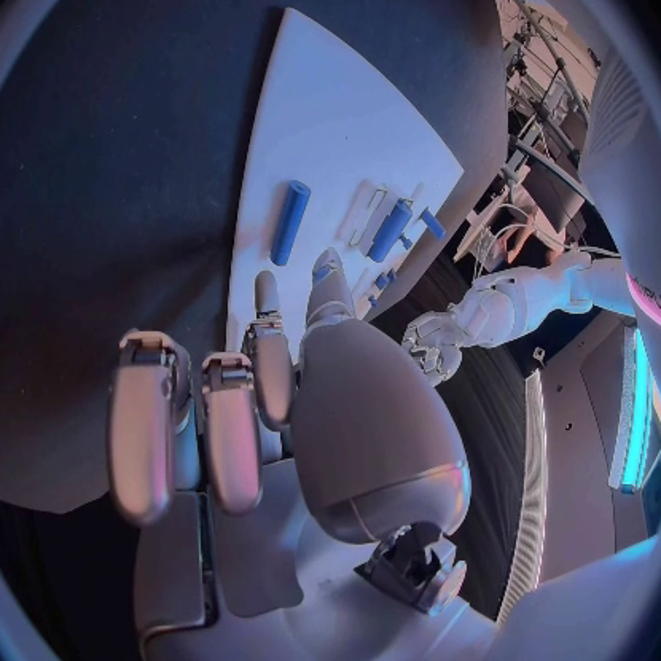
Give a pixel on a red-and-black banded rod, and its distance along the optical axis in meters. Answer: I can't spot any red-and-black banded rod.
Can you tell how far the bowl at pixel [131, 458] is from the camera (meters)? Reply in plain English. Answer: I can't find the bowl in this picture.
The point at [470, 129] is how far from the camera (meters)? Reply in plain English. Answer: Roughly 0.221 m.
